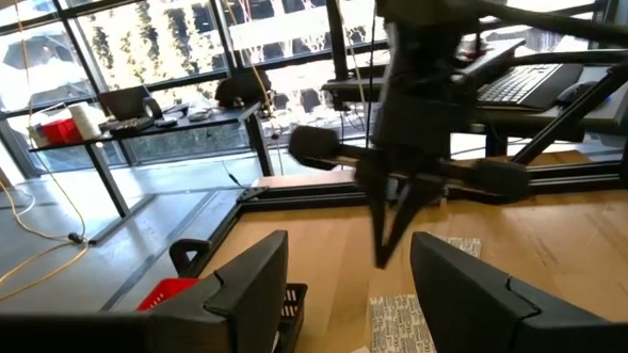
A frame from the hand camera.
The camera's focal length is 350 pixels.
How far into the scene is the spot at (25,151), counting from the camera? Use a full sentence. -> The spot at (25,151) is at a depth of 3.89 m.
Estimate the true distance between the spot at (50,139) and the spot at (549,205). Use a full sentence. -> The real-world distance between the spot at (50,139) and the spot at (549,205) is approximately 2.63 m.
What's the distance from my viewpoint to the spot at (50,139)? Use a full sentence. -> From the lens, the spot at (50,139) is about 2.18 m away.
How far into the scene is the spot at (284,35), counting from the camera? Use a full sentence. -> The z-distance from the camera to the spot at (284,35) is 3.06 m.
